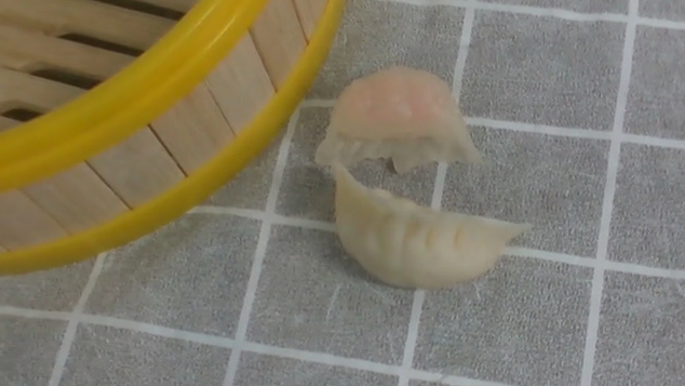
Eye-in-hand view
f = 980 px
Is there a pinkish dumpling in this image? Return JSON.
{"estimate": true}

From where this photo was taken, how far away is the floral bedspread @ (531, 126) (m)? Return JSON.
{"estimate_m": null}

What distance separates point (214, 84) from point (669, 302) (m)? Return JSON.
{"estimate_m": 0.136}

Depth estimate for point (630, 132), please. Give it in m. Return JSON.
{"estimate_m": 0.287}

